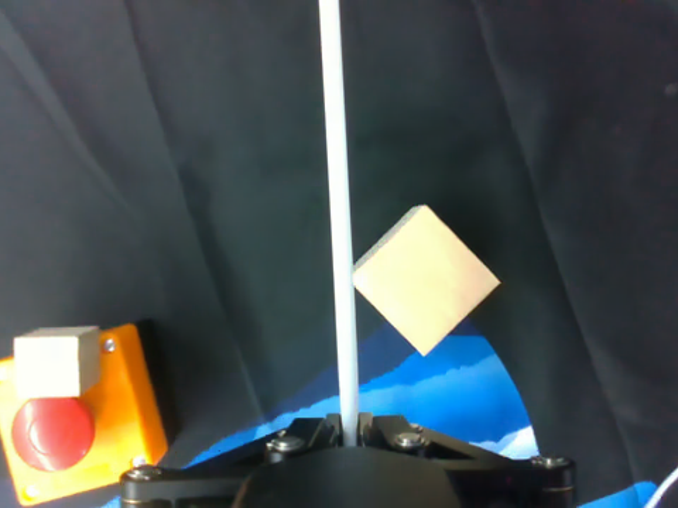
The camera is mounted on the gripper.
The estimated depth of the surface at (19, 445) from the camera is 321mm.
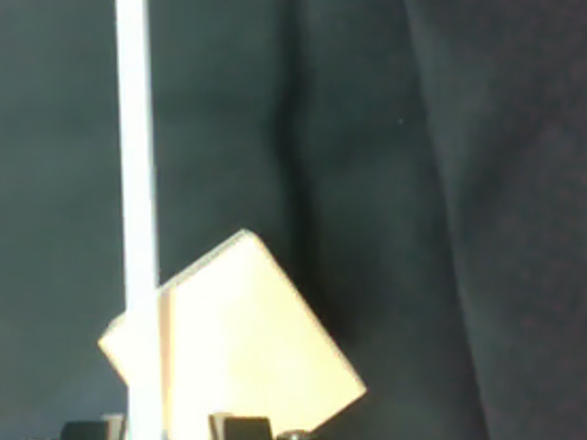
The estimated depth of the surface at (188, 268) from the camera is 337mm.
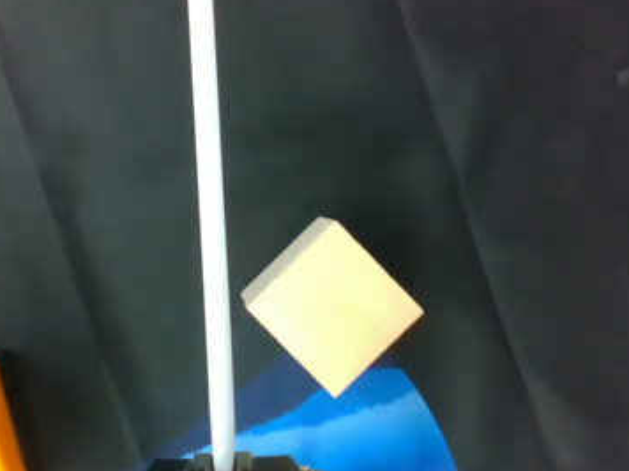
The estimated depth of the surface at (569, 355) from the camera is 449mm.
